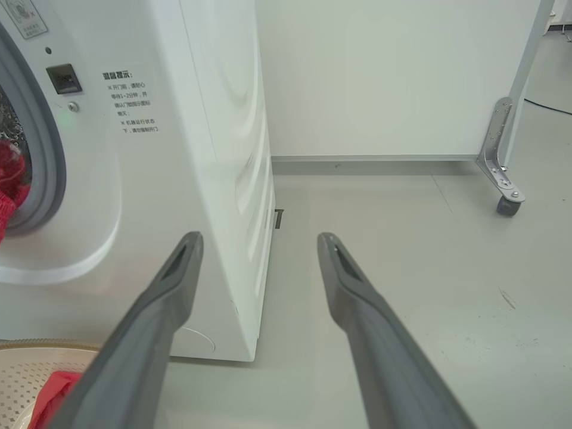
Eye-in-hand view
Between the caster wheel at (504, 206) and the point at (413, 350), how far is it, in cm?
Roughly 82.2 centimeters in a straight line.

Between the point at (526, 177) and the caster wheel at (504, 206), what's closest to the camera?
Should be the caster wheel at (504, 206).

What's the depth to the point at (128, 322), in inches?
2.5 inches, roughly.

